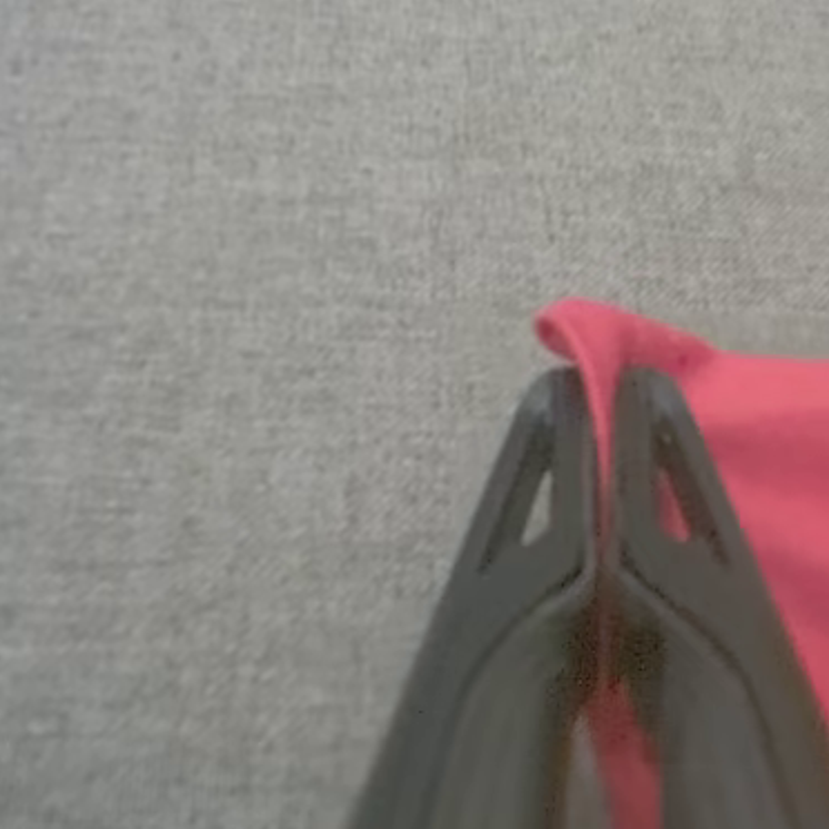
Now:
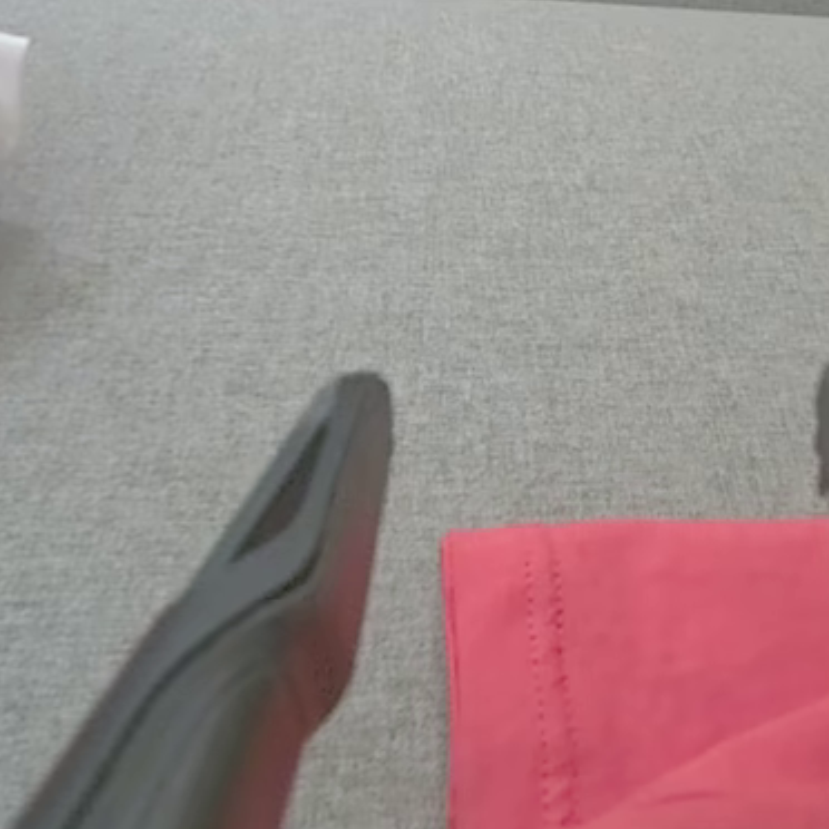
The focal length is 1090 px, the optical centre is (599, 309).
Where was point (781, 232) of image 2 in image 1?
out of view
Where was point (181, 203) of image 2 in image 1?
out of view
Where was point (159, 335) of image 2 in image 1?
out of view
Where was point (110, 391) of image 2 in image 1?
out of view
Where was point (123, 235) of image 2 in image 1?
out of view
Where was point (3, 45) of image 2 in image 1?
out of view
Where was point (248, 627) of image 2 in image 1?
on the gripper
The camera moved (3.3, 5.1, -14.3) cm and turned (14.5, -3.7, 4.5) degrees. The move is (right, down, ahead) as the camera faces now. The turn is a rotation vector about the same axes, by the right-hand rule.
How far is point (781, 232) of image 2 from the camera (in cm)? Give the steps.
Match in image 1: out of view, so can't triangulate
Estimated depth ≈ 28.4 cm
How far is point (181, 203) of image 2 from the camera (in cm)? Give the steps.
Match in image 1: out of view, so can't triangulate
Estimated depth ≈ 27.1 cm
